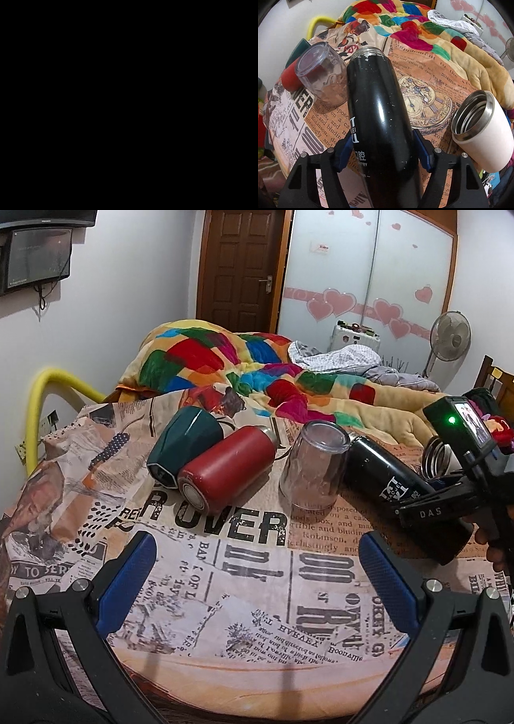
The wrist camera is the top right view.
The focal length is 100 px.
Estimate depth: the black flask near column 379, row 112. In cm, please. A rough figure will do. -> 8
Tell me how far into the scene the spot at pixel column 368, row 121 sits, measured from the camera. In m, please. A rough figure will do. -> 0.08
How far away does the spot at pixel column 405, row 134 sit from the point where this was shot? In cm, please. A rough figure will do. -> 8
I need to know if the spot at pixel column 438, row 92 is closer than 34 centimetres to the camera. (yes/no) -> yes
